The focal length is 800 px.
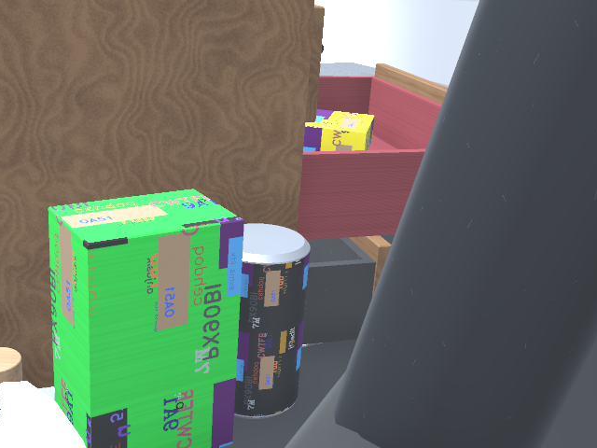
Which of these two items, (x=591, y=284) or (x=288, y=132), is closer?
(x=591, y=284)

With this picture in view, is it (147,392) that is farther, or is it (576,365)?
(147,392)

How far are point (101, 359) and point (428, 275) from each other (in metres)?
0.241

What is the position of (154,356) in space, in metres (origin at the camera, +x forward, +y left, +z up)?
(0.463, 0.083, -0.076)

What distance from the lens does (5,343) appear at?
543 millimetres

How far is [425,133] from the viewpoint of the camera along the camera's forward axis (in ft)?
2.700

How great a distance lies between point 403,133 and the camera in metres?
0.869

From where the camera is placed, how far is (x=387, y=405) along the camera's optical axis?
0.286 meters

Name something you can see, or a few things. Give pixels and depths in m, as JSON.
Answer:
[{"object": "box", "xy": [339, 132], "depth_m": 0.820}, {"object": "can", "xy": [270, 320], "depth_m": 0.522}]

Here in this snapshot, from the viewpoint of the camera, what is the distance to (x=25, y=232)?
52.2cm

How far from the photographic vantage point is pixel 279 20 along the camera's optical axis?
0.531 metres

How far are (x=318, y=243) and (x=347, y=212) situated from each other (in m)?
0.122

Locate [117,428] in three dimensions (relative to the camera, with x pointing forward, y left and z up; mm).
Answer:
(465, 106, -119)

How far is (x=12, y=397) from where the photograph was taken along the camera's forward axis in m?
0.255

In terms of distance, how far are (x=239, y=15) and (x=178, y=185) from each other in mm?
120

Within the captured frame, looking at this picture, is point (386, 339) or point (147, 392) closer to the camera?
point (386, 339)

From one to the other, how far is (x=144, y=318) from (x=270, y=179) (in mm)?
160

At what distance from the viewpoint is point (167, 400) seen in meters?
0.479
